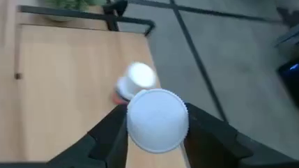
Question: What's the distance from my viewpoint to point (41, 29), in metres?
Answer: Point (41, 29) sits about 0.30 m away.

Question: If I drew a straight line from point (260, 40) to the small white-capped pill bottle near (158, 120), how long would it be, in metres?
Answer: About 2.53 m.

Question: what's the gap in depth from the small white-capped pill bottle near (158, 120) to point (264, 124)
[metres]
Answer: Roughly 1.67 m farther from the camera.

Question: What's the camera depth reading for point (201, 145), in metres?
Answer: About 0.08 m from the camera.

